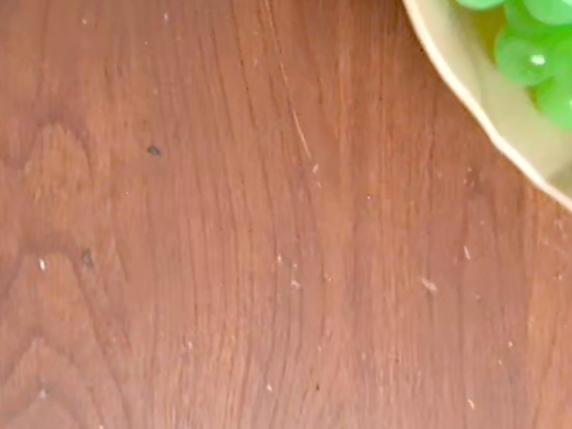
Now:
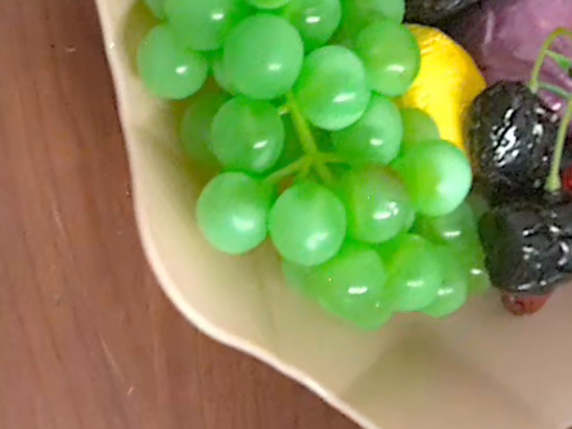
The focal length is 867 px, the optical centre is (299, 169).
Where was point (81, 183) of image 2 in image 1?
out of view
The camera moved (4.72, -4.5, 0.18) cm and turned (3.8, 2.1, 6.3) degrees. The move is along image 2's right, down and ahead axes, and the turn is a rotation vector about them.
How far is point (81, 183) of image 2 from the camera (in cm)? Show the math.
In image 1: out of view, so can't triangulate
Depth by eye ≈ 26.0 cm
